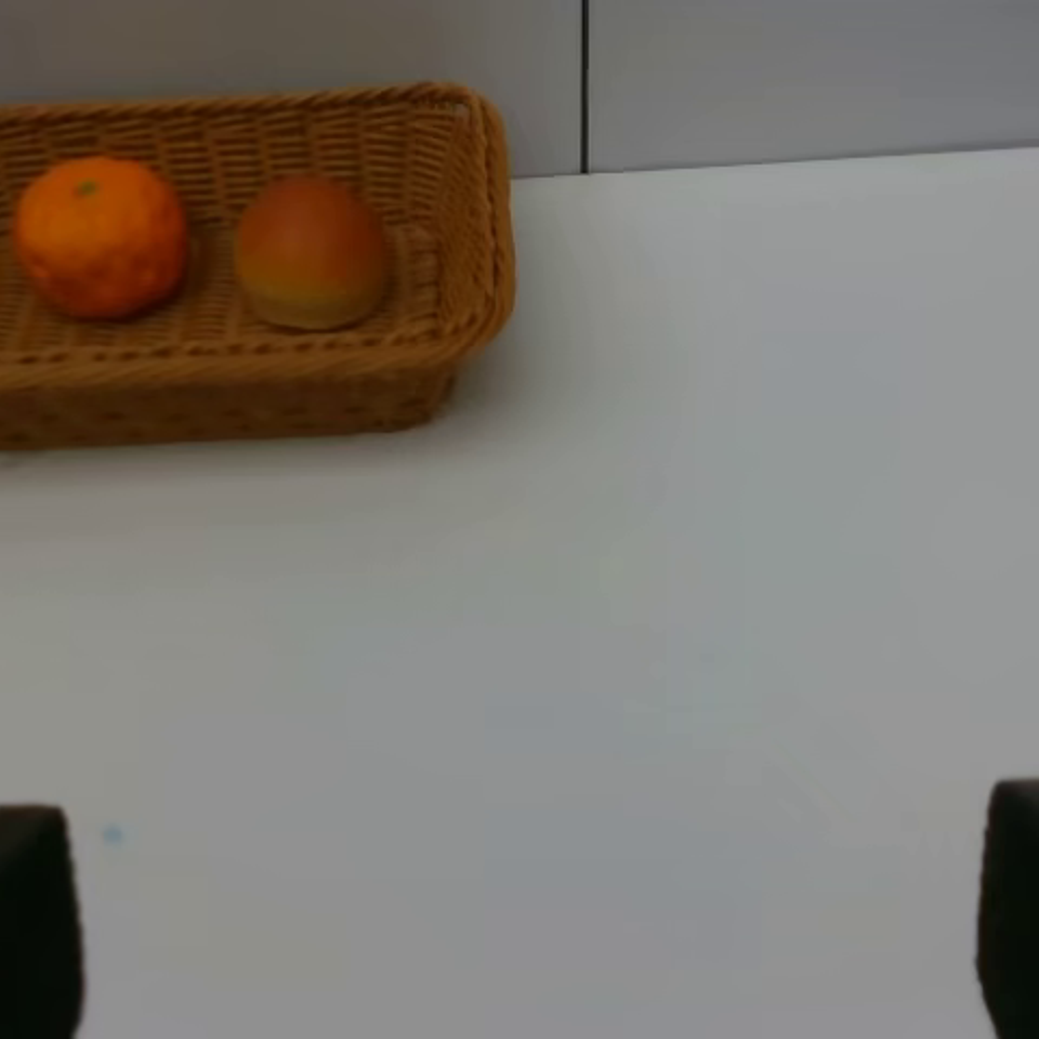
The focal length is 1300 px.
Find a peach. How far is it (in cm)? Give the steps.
Position in the image: (314, 254)
Opposite edges: (234, 253), (395, 253)
Apparent size = 395 − 234 = 161 px
True size ≈ 6.9 cm
Depth = focal length × true size / apparent size = 1300 × 6.9 / 161 = 55.7 cm
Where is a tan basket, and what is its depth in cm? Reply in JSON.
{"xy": [490, 217], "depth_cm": 54.1}
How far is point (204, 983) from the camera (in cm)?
39.2
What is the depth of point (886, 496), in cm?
50.9
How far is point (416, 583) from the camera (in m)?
0.493
